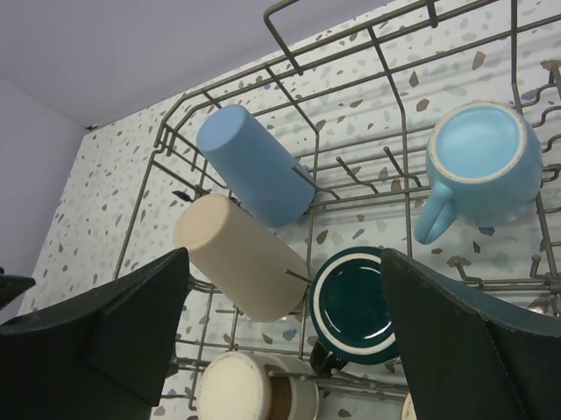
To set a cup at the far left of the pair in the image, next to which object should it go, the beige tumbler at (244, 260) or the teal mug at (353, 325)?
the beige tumbler
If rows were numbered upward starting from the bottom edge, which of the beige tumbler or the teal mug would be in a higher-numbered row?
the beige tumbler
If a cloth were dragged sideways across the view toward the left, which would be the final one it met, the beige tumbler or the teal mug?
the beige tumbler
